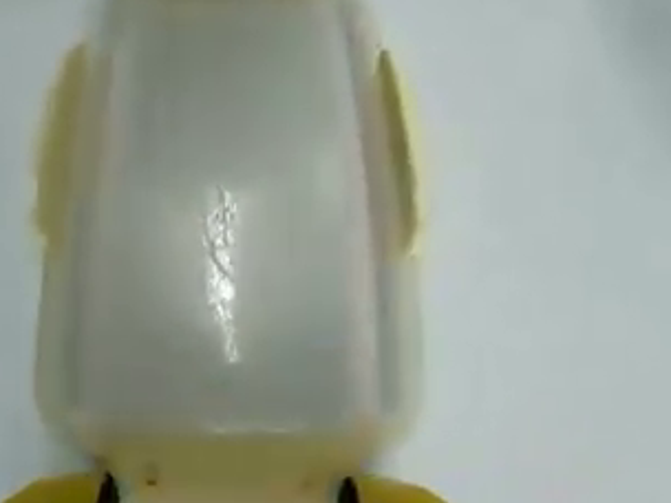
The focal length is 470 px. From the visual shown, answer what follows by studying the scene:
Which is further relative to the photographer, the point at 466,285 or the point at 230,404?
the point at 466,285

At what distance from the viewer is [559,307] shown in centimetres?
15.9

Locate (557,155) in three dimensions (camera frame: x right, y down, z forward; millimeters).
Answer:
(96, -40, 181)

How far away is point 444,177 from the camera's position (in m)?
0.16

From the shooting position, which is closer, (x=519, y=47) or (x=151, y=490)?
(x=151, y=490)

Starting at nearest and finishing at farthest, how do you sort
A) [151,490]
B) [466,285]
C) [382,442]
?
[151,490] → [382,442] → [466,285]

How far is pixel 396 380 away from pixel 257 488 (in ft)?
0.17

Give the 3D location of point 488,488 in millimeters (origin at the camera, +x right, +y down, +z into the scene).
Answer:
(54, 75, 134)

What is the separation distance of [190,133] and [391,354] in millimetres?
92

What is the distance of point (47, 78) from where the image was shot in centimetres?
14.0

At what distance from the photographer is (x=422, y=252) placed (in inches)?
5.92

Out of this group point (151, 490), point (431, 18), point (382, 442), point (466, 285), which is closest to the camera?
point (151, 490)

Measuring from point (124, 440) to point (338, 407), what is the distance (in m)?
0.06

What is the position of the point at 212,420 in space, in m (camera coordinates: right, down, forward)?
(-0.032, 0.046, 0.118)

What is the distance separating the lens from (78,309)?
0.12m

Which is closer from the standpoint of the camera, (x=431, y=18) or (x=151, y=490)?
(x=151, y=490)

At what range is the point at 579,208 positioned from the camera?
17.6 centimetres

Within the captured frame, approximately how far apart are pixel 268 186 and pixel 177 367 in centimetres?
6.0

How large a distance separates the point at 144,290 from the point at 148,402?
0.105 ft

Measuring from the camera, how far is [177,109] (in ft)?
0.47

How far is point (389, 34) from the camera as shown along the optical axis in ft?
0.59

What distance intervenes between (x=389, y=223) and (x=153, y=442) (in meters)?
0.10

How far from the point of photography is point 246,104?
5.89 inches
